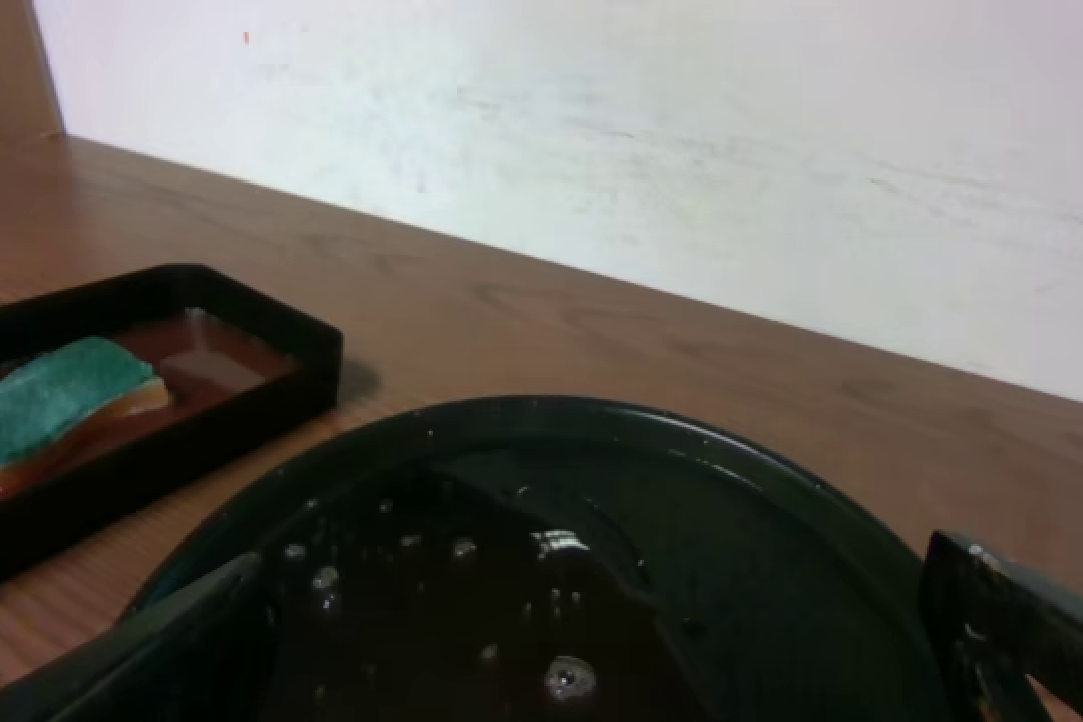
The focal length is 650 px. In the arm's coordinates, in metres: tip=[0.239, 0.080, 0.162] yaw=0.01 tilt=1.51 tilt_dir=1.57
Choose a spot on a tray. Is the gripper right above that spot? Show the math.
Tray: pixel (147, 462)
Spot straight below the gripper: below the picture
Offset right in the picture ~ -0.197 m
Offset up in the picture ~ 0.186 m
Picture right, in the arm's axes = (cos(yaw), sin(yaw)) = (cos(0.01), sin(0.01)) = (1.000, 0.010)
Picture up, in the arm's axes = (-sin(yaw), cos(yaw)) = (-0.010, 1.000)
Move = offset right * picture right + offset up * picture up = -0.197 * (1.000, 0.010) + 0.186 * (-0.010, 1.000) = (-0.199, 0.184) m
Goal = tip + move = (0.239, 0.080) + (-0.199, 0.184) = (0.040, 0.264) m
Length of the move = sqrt((-0.199)**2 + 0.184**2) = 0.271 m
Lined up (within 0.02 m)? 0.271 >= 0.02, so no
